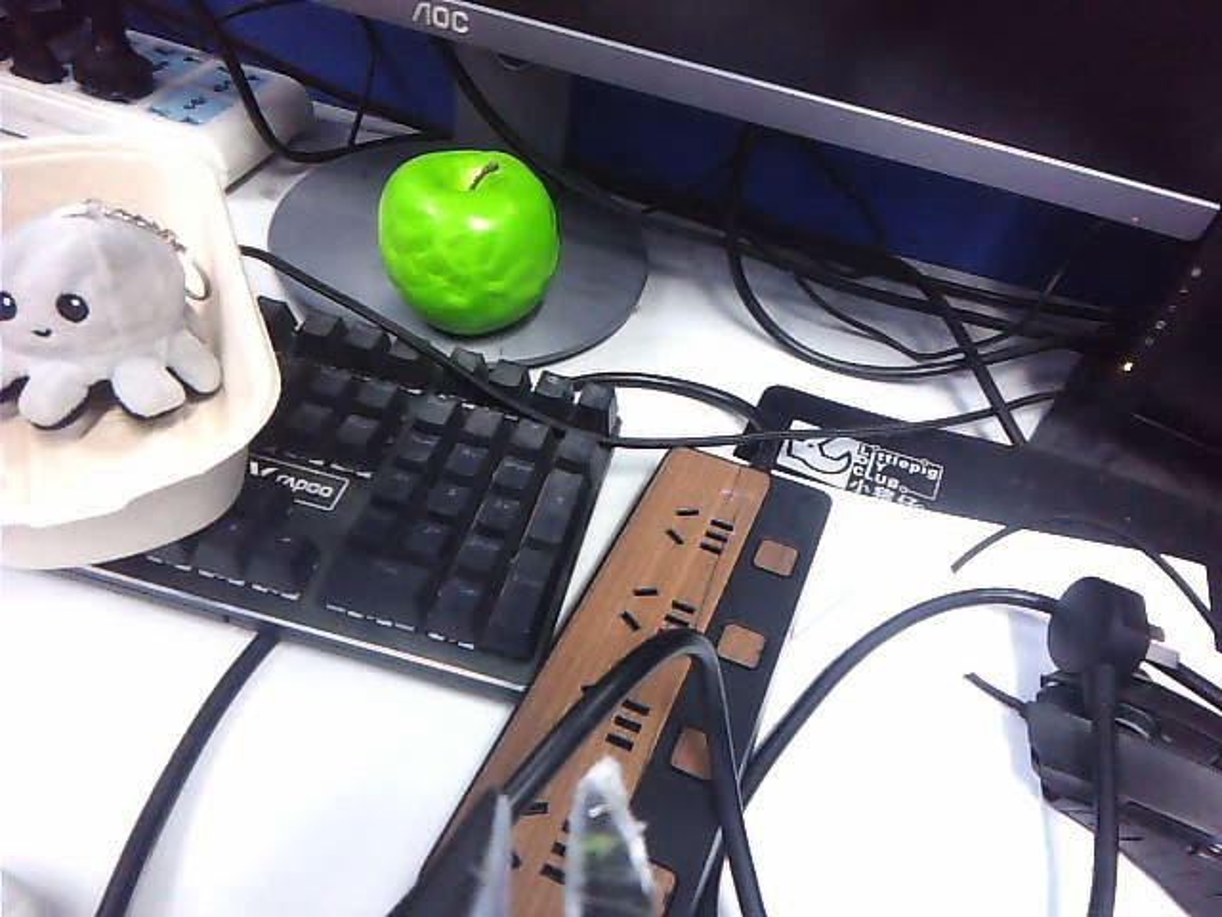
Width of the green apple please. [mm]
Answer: Approximately 78 millimetres
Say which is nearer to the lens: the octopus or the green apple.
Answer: The octopus
